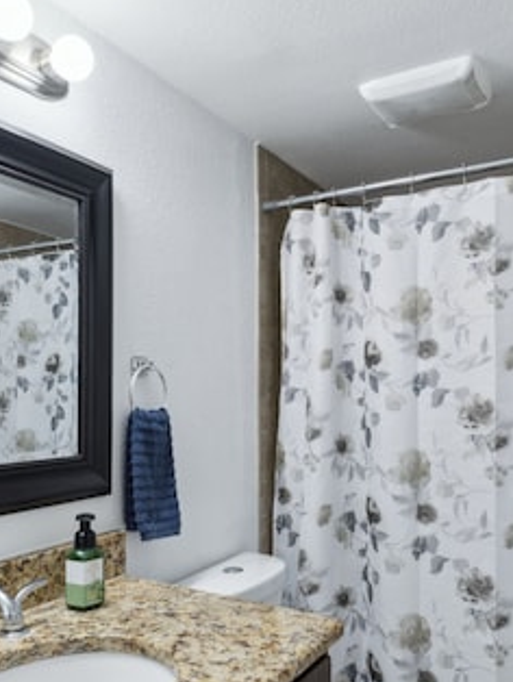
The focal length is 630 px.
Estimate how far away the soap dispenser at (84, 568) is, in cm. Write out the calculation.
Edge pixels: (84, 512), (84, 610)
Physical size ≈ 18.9 cm
Size in the image = 610 - 512 = 98 px
Distance from the camera = focal length * physical size / size in the image = 630 * 18.9 / 98 = 121.5 cm
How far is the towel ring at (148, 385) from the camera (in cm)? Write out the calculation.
Edge pixels: (144, 356), (144, 409)
Physical size ≈ 13.1 cm
Size in the image = 409 - 356 = 53 px
Distance from the camera = focal length * physical size / size in the image = 630 * 13.1 / 53 = 155.7 cm
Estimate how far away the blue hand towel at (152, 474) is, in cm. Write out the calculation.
Edge pixels: (152, 408), (152, 540)
Physical size ≈ 31.8 cm
Size in the image = 540 - 408 = 132 px
Distance from the camera = focal length * physical size / size in the image = 630 * 31.8 / 132 = 151.8 cm
